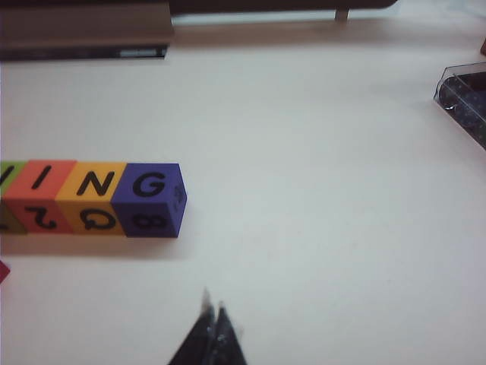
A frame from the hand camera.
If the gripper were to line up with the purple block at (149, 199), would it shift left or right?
left

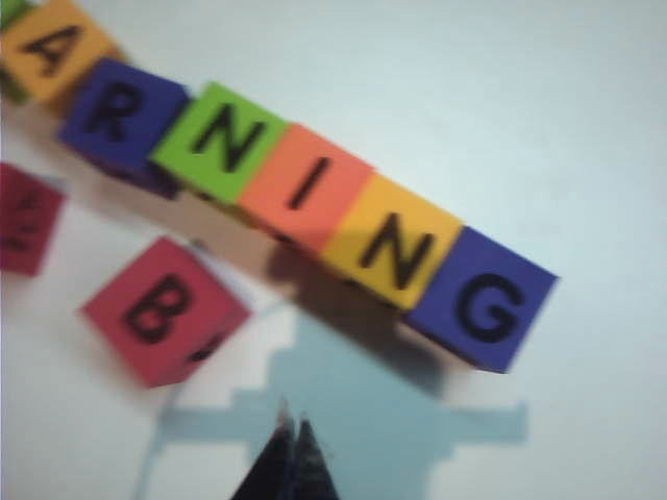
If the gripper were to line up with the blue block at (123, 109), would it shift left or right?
left

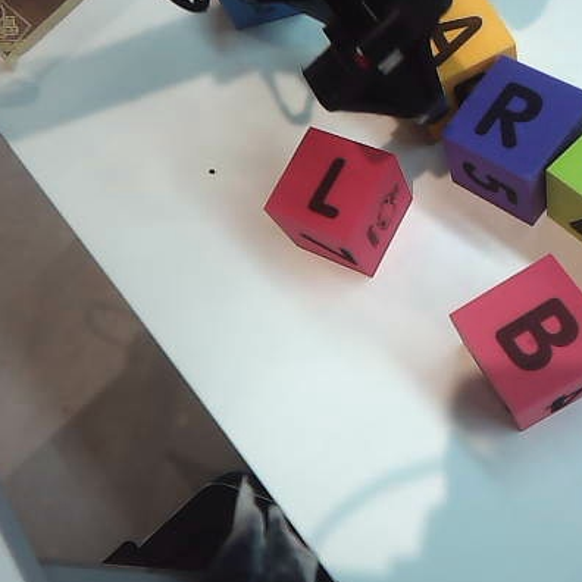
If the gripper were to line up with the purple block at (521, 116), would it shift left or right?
right

